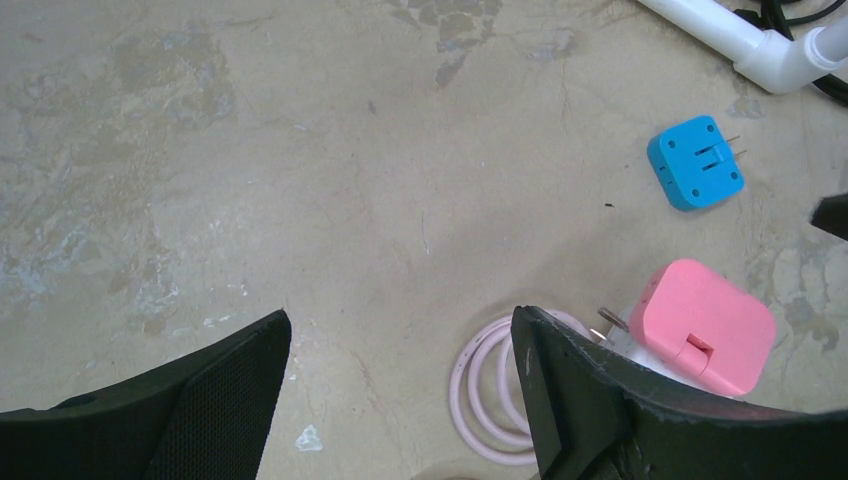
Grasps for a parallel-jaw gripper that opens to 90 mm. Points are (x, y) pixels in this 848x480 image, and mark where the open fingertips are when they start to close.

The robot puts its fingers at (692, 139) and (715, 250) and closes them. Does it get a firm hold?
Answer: No

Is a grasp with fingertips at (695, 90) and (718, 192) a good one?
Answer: No

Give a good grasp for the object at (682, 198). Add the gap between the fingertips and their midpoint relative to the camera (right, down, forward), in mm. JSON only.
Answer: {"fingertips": [[668, 116], [710, 217]], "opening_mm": 84, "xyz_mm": [200, -60, 329]}

